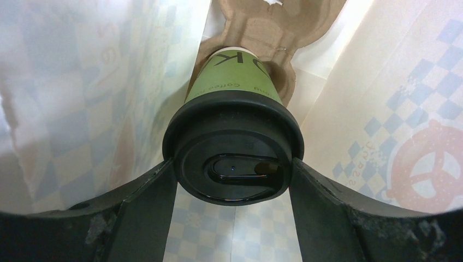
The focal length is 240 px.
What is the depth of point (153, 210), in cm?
10.6
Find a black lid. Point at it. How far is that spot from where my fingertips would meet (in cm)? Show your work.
Where the fingertips would meet: pixel (232, 162), depth ~ 14.9 cm
Black lid: pixel (232, 143), depth ~ 13.3 cm
Ahead = object depth - fingertip depth = 13.3 - 14.9 = -1.6 cm
Right of the fingertips ~ 0.0 cm
Down from the fingertips ~ -1.3 cm
Straight-line distance = sqrt(ahead**2 + right**2 + down**2) = sqrt((-1.6)**2 + 0.0**2 + (-1.3)**2) = 2.1 cm
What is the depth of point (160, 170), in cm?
12.3
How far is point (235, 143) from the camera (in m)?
0.13
